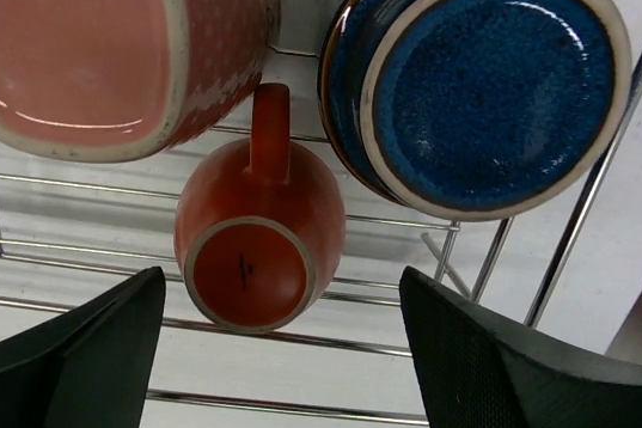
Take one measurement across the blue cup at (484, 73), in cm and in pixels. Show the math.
True size ≈ 6.0 cm
Edges: (332, 19), (619, 121)
Size in the image = √((619 - 332)² + (121 - 19)²) = 305 px
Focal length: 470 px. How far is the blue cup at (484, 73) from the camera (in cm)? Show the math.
Depth = focal length × true size / size in the image = 470 × 6.0 / 305 = 9.2 cm
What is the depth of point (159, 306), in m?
0.144
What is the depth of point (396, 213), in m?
0.217
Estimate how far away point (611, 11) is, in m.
0.081
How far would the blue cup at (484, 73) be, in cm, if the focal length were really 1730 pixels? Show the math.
Depth = focal length × true size / size in the image = 1730 × 6.0 / 305 = 34.0 cm
